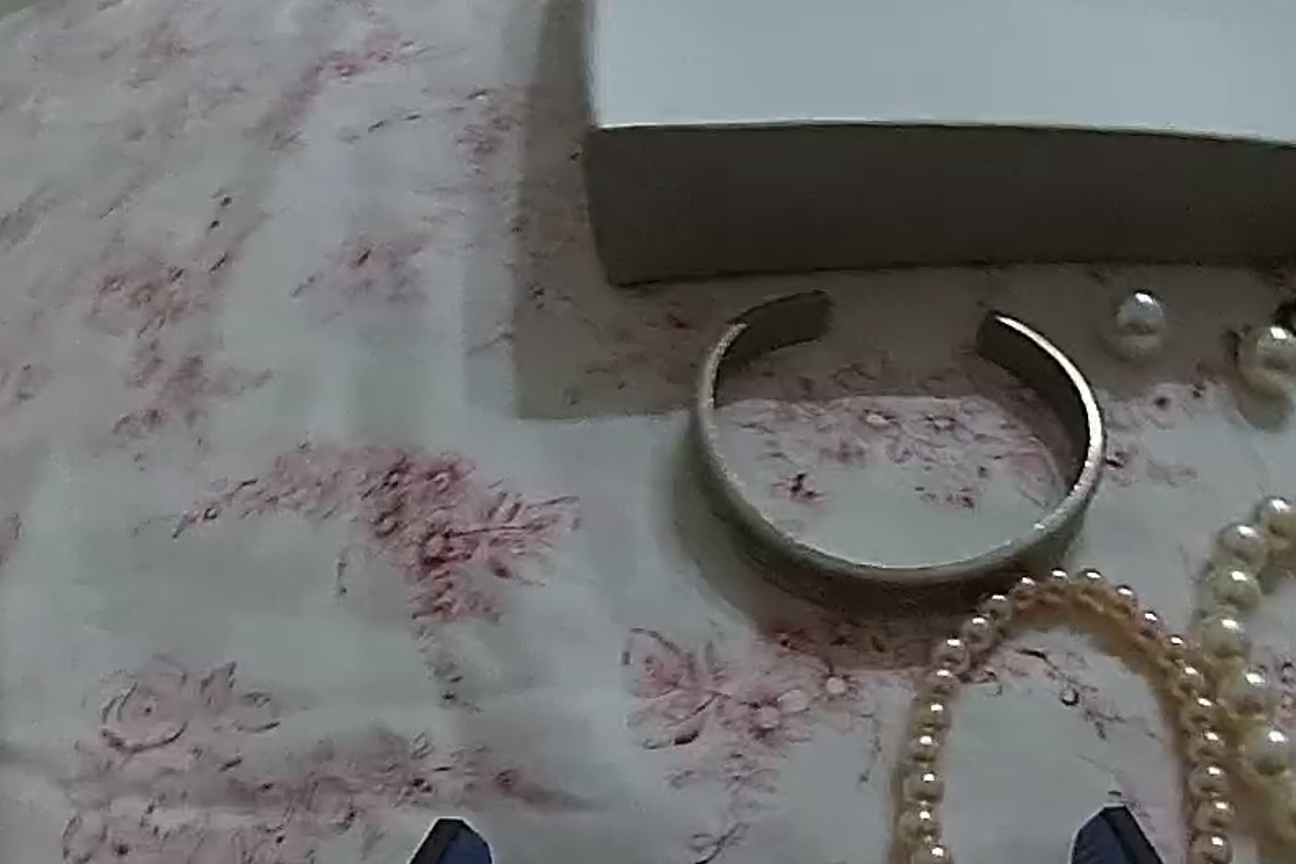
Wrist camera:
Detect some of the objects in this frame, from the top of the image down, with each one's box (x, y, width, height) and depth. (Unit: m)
- white pearl bead: [1108, 290, 60, 72], 0.175 m
- thin silver bangle: [692, 291, 414, 305], 0.169 m

